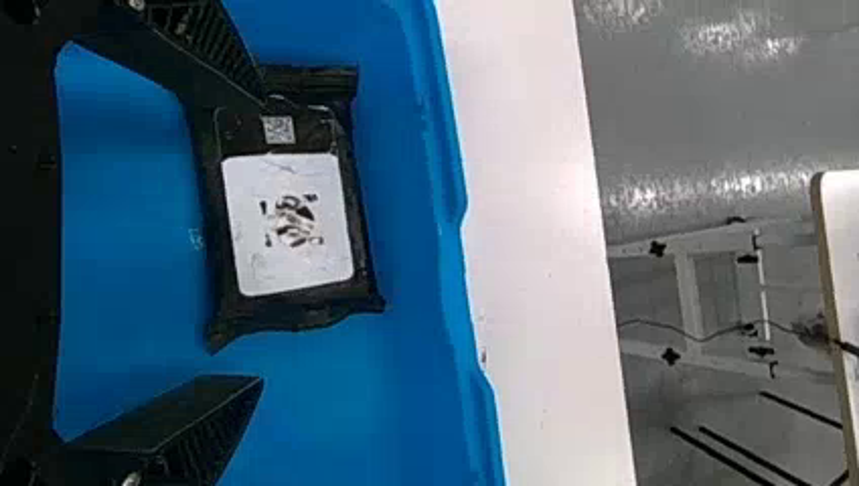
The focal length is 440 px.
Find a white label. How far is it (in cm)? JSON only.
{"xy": [284, 187], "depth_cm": 24.1}
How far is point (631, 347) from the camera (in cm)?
119.2
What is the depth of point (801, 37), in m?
2.316
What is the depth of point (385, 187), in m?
0.244
